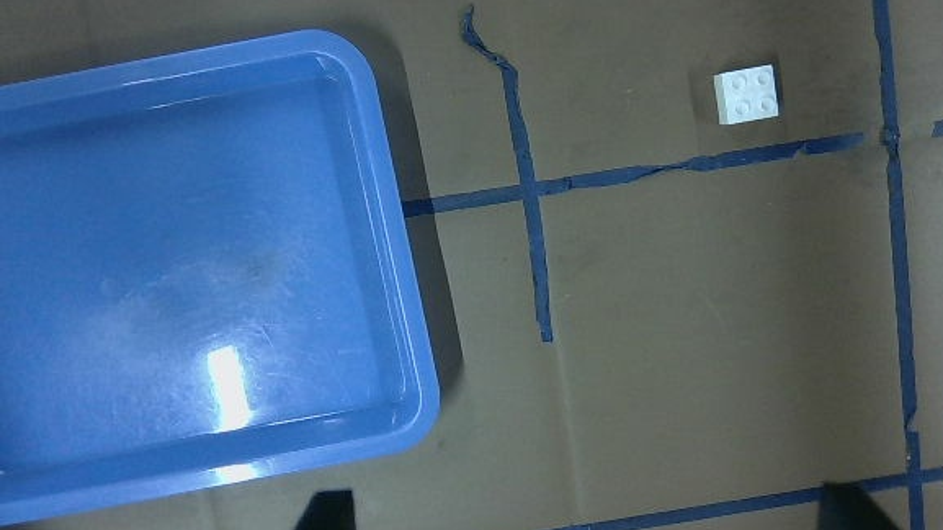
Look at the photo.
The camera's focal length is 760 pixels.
Where's the block relative to you, gripper frame, all three ways in centimetres? No need to be exact. Answer in a sentence.
Answer:
The displacement from the fingertips to the block in the end-effector frame is 12 cm to the right, 11 cm up and 32 cm forward.
how far is the tray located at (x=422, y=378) in front of gripper along the direction its pointing
(in centimetres) No need to be exact. Answer in a sentence.
Answer:
The forward distance from the fingertips along the gripper's pointing direction to the tray is 31 cm.
Relative to the TCP, is the tray off to the right?
Answer:
no
